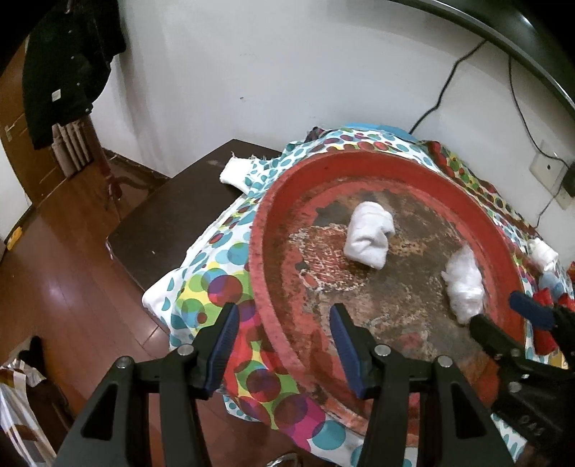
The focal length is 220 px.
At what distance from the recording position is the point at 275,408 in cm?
12.4

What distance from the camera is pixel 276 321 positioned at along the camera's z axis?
0.409 ft

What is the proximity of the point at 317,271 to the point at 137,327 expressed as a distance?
89.8 cm

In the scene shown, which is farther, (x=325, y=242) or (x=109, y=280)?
(x=109, y=280)

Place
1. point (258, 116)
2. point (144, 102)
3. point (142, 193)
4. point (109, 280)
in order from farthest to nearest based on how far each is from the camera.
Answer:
point (142, 193) > point (109, 280) > point (144, 102) > point (258, 116)

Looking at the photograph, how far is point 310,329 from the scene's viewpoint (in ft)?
0.526

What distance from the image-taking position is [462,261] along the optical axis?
0.169 m

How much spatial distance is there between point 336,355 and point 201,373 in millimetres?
114

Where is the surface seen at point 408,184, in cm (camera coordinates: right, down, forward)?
(18.6, -9.4, 28.2)

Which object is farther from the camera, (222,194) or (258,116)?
(258,116)

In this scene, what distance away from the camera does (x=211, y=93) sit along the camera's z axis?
0.547 meters

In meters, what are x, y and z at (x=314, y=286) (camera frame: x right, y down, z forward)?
(0.026, 0.033, 0.183)

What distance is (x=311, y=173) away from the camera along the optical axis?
241 millimetres

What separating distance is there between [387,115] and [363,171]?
22.4cm

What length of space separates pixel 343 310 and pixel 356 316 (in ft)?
0.250

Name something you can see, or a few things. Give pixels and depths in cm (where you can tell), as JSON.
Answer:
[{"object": "dark wooden table", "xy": [173, 219], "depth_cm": 41.9}, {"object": "crumpled clear plastic bag", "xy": [464, 283]}, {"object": "big worn red round tray", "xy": [273, 287]}, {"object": "polka-dot cloth", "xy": [216, 280], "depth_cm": 18.3}, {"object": "rolled white sock", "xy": [370, 233], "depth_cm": 17.1}]

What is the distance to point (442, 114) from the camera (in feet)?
0.961

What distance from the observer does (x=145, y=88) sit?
2.122 feet
